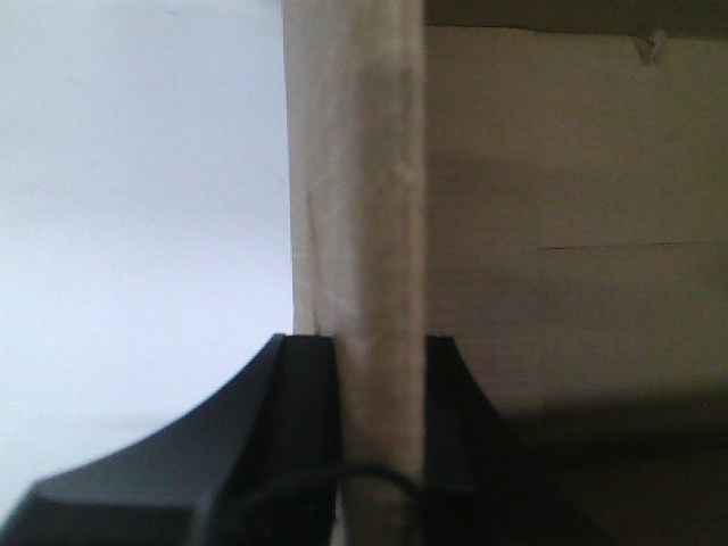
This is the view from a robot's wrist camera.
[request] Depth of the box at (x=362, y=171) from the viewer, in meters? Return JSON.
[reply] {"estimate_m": 0.079}
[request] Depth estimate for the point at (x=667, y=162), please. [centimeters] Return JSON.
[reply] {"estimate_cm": 35.6}
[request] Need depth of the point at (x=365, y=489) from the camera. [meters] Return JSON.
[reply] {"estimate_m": 0.078}
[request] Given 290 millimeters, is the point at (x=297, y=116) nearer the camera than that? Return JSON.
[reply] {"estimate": true}
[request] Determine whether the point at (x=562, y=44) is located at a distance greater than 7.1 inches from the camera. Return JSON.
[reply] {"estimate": true}
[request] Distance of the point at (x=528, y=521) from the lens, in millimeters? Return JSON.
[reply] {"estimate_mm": 61}
